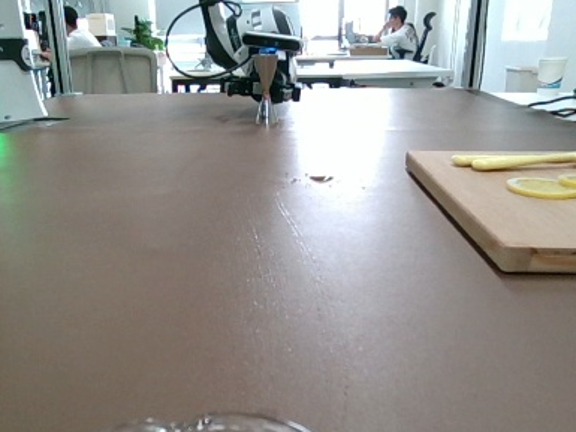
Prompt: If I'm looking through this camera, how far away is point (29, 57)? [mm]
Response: 1046 mm

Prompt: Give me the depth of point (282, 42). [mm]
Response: 1084 mm

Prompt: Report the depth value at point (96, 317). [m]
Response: 0.301 m

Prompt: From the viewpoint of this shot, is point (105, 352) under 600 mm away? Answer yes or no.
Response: Yes

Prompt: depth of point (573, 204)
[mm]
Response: 450 mm

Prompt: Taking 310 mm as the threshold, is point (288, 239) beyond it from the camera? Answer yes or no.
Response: Yes

